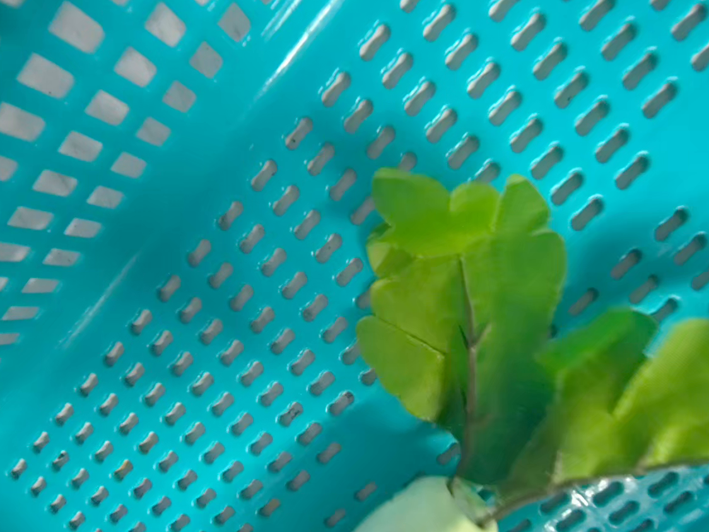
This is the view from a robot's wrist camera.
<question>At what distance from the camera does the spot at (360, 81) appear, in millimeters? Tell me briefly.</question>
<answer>In this image, the depth of the spot at (360, 81) is roughly 130 mm.</answer>
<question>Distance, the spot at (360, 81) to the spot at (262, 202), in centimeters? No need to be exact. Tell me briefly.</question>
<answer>The spot at (262, 202) lies at a distance from the spot at (360, 81) of about 4 cm.</answer>
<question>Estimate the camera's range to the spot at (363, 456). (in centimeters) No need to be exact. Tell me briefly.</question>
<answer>From the lens, the spot at (363, 456) is about 14 cm away.</answer>
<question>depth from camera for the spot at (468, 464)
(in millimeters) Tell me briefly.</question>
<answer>The estimated depth of the spot at (468, 464) from the camera is 112 mm.</answer>
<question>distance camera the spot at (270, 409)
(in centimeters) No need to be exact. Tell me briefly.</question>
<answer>The distance between the lens and the spot at (270, 409) is 14 cm.</answer>
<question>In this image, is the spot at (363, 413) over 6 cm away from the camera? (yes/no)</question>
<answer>yes</answer>
